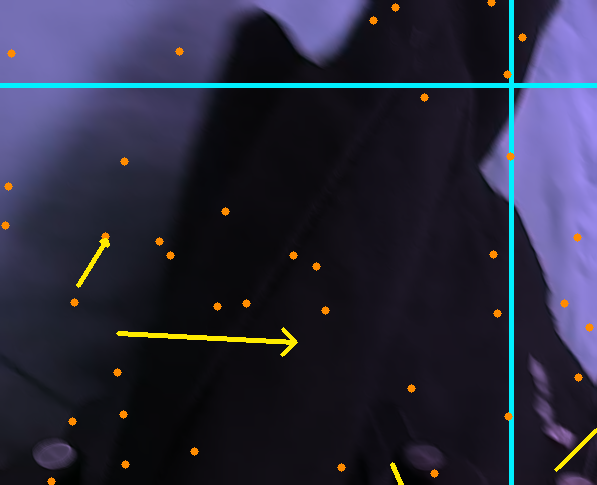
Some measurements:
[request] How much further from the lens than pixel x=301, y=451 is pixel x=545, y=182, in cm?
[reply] 51.2 cm
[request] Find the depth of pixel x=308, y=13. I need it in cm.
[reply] 25.0 cm
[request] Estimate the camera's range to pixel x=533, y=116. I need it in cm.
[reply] 56.6 cm
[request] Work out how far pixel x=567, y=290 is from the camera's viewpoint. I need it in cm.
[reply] 65.7 cm
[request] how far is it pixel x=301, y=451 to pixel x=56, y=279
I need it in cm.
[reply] 9.9 cm
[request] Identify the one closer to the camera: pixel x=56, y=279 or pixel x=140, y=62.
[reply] Pixel x=56, y=279
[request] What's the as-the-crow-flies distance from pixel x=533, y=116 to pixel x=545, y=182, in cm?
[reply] 8.4 cm
